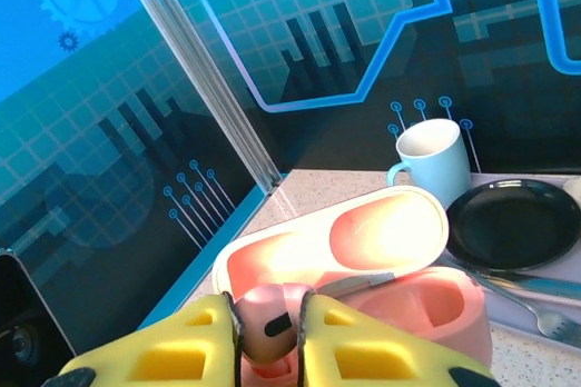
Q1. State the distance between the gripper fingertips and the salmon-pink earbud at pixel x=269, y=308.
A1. 0.7 centimetres

